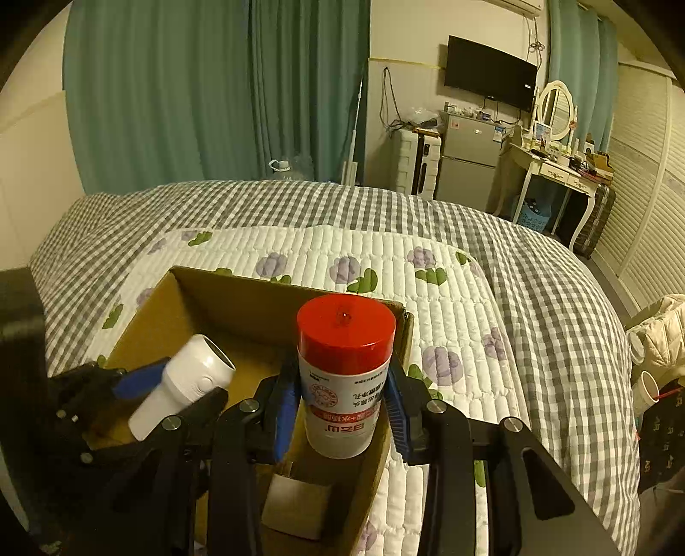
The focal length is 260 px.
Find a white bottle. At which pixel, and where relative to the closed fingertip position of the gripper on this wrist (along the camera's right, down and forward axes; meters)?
[342, 376], offset (-0.001, -0.007, -0.046)

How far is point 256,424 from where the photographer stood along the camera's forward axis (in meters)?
0.074

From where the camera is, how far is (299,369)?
0.334 feet

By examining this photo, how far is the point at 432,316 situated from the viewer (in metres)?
0.295

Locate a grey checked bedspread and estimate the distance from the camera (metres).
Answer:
(535,278), 0.317 metres

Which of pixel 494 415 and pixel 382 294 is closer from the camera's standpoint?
pixel 494 415

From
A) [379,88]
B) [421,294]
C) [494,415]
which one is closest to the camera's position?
[494,415]

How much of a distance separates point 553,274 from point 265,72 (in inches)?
89.09

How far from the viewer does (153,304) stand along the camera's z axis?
19.4cm

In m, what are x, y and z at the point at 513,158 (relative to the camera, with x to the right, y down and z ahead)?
(1.271, -0.957, 1.474)

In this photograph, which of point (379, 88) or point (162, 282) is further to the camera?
point (379, 88)

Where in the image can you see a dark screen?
(490, 72)

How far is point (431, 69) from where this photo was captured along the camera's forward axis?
134.2 centimetres

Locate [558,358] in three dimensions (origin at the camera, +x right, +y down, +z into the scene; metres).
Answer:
(0.239, 0.078, 0.211)

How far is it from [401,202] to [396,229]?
8.1 centimetres

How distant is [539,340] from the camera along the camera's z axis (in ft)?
0.794

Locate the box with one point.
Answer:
[231,295]

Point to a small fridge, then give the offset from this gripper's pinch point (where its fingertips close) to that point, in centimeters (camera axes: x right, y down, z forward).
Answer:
(466, 154), offset (81.2, -90.4, 129.4)

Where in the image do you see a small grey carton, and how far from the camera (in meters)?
[295, 504], 0.155 meters

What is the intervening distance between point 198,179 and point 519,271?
1.582m

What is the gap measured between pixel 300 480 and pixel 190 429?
16.3 cm

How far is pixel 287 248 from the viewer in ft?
1.215

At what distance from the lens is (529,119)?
1359 millimetres
